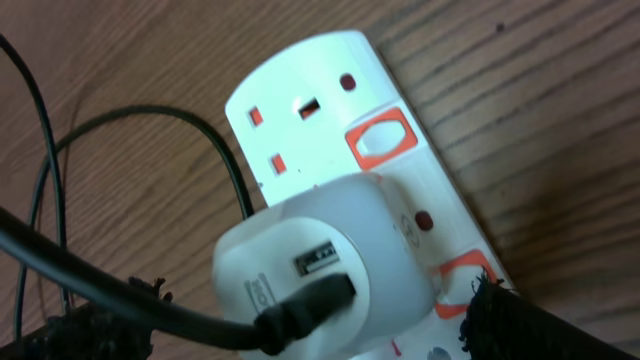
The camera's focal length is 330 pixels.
Along the viewing direction, how far away is the socket at pixel 320,100? No need to be exact. Answer: 5 inches.
How much distance separates the camera from the point at 483,329? No need to be exact. Answer: 3 inches.
Which one is deeper in the image, the point at 478,68 or the point at 92,337? Answer: The point at 478,68.
Work out which of the point at 125,139 and the point at 620,161 is closer to the camera. Answer: The point at 620,161.
Give me the depth of the white adapter at pixel 320,265. No need to be exact. Answer: 3 inches.
How far does the camera sit from the point at 537,321? No need to be exact. Answer: 3 inches.
